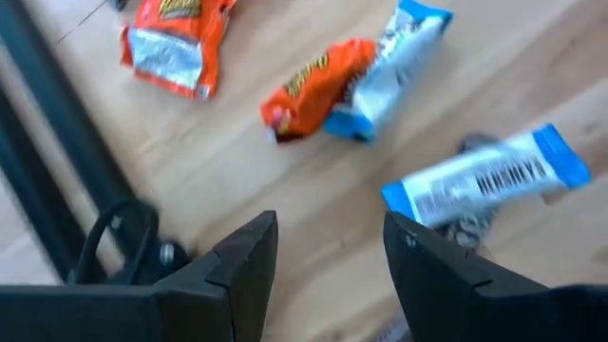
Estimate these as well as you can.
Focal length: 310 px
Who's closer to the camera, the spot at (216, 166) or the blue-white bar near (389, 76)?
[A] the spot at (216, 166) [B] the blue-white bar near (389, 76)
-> [B] the blue-white bar near (389, 76)
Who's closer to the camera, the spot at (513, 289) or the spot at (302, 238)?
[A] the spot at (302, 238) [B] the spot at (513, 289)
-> [B] the spot at (513, 289)
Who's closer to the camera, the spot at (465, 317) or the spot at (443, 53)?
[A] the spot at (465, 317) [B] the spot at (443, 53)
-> [A] the spot at (465, 317)
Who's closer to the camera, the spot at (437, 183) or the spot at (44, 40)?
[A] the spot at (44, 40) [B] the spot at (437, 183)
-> [B] the spot at (437, 183)
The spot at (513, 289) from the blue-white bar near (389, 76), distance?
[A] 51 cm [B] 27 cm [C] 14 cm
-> [C] 14 cm
